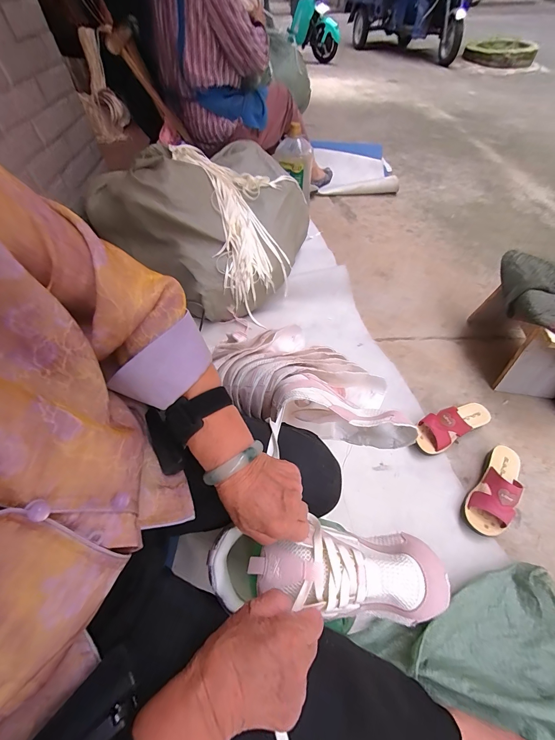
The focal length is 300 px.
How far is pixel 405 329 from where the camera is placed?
1.030m

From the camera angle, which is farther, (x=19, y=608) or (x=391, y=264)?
(x=391, y=264)

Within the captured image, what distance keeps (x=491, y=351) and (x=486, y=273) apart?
0.407 metres

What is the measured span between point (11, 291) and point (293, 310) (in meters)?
0.929

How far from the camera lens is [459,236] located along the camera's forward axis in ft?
4.474

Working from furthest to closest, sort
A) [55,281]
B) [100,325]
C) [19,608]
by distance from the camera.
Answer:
[100,325] → [55,281] → [19,608]

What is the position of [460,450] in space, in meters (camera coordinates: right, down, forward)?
(0.462, 0.203, 0.763)

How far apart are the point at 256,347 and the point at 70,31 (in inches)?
102.78

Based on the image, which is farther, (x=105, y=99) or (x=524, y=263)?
(x=105, y=99)

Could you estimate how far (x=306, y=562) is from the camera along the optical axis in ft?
1.014

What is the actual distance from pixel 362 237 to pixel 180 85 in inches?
34.64

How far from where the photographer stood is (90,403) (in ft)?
0.774

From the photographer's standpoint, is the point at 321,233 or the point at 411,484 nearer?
the point at 411,484

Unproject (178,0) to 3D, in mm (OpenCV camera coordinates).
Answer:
(-292, -1088, 892)

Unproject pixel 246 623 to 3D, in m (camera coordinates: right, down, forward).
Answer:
(-0.024, 0.202, 0.242)

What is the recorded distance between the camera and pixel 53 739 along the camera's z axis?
0.196m

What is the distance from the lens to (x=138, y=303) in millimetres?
260

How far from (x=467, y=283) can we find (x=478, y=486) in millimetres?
823

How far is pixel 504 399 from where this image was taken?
84.6cm

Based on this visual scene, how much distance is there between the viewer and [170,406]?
28.4 centimetres

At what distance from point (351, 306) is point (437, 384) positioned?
0.381 m

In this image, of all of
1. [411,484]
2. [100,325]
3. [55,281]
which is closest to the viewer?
[55,281]

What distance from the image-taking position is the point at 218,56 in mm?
999
